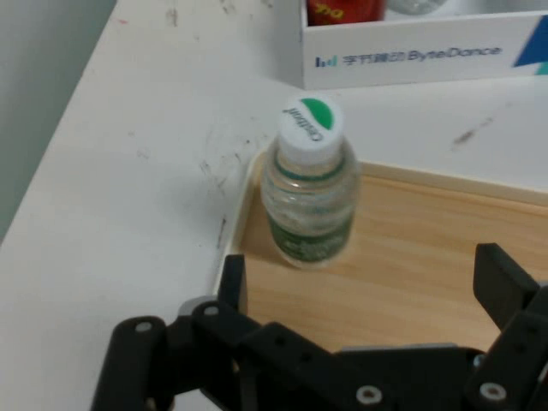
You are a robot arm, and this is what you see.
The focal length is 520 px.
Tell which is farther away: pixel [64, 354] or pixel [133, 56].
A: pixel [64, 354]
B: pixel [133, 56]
B
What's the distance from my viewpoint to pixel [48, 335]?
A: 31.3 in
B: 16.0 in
B
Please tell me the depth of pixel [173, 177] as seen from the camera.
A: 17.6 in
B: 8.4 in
A
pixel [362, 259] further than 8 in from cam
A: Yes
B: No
A
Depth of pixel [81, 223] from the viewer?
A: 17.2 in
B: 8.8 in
A
